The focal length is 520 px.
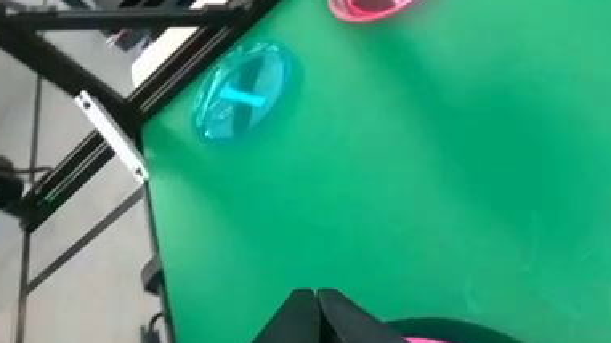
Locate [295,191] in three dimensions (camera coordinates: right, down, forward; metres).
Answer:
(-0.011, 0.021, 0.525)

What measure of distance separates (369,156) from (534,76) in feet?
0.486

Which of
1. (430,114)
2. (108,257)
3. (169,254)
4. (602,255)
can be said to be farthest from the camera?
(108,257)

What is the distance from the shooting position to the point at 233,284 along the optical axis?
51.0 centimetres

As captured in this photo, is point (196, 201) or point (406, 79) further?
point (196, 201)

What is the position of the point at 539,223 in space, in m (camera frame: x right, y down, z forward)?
(0.162, 0.037, 0.374)

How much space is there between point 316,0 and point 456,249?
0.388 meters

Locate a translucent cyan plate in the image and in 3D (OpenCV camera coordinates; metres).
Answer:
(241,88), at (-0.082, -0.103, 0.665)

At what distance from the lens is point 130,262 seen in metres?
1.993

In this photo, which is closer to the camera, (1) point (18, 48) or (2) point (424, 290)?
(2) point (424, 290)

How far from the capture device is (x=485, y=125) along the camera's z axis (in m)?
0.439

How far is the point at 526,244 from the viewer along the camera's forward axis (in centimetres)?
37.1

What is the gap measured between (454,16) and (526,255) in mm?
252

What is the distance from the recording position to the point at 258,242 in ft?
1.701

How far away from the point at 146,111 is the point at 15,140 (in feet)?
10.767

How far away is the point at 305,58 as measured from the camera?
2.033 ft

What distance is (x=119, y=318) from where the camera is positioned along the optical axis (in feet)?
6.105

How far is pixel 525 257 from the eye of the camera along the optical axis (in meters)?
0.367
